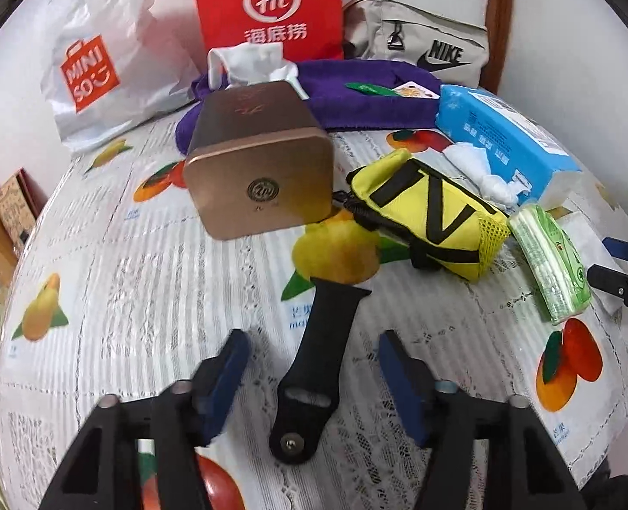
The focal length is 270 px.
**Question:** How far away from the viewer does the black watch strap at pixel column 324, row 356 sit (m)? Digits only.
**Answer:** 0.116

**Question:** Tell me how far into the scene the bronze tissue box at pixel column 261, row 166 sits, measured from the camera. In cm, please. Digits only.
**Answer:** 13.0

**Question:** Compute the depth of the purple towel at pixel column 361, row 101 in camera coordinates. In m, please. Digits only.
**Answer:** 0.225

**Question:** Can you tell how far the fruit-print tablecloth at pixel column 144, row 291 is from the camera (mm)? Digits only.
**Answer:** 138

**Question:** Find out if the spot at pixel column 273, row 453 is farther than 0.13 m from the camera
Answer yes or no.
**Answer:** no

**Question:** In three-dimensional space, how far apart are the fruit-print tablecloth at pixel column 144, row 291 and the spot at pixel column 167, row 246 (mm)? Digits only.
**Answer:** 36

